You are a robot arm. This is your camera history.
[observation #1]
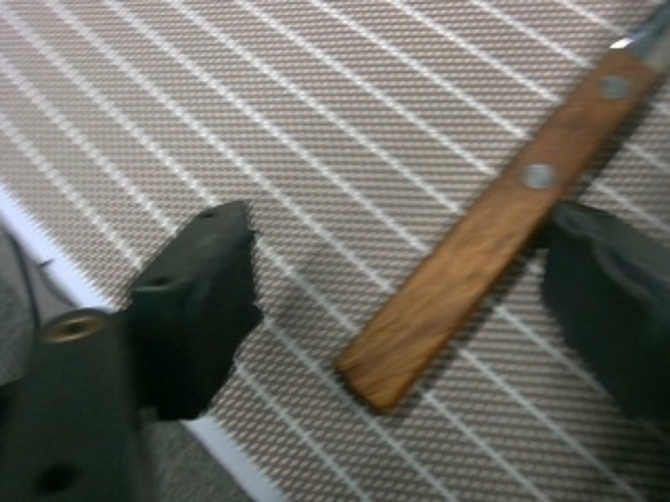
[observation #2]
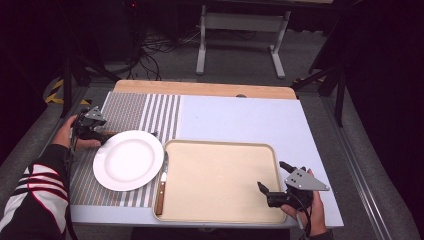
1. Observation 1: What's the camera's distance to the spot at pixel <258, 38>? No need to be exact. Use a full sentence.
As far as I can tell, the spot at pixel <258, 38> is 0.14 m from the camera.
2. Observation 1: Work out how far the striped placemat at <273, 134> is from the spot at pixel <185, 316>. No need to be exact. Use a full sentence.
From the striped placemat at <273, 134> to the spot at pixel <185, 316> it is 0.07 m.
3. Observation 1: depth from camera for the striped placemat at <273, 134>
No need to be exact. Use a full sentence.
The scene depth at the striped placemat at <273, 134> is 0.13 m.
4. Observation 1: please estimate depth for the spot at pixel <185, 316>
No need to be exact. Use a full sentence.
The picture puts the spot at pixel <185, 316> at a depth of 0.07 m.
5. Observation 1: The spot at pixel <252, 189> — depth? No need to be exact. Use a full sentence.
The spot at pixel <252, 189> lies at roughly 0.12 m from the camera.
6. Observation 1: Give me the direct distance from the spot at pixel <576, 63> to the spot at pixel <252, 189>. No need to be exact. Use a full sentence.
Taking depth into account, the spot at pixel <576, 63> and the spot at pixel <252, 189> are 0.09 m apart.
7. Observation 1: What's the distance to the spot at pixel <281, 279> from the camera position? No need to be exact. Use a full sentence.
The spot at pixel <281, 279> sits 0.11 m from the camera.
